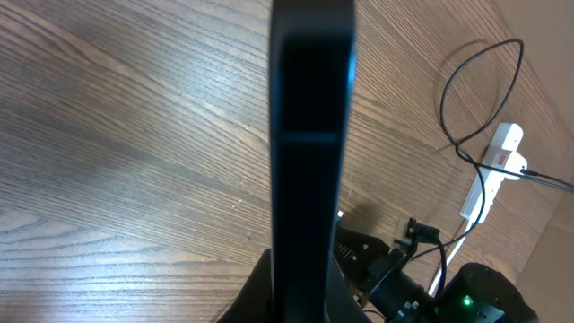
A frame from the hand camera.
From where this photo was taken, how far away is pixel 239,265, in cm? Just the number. 37.7
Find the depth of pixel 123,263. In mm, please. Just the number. 309
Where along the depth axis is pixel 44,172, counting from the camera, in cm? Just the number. 25.8
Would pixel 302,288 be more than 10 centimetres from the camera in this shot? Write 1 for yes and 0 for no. 0
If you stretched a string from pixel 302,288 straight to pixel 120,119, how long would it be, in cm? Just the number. 27.9
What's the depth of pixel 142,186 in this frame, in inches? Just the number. 11.8
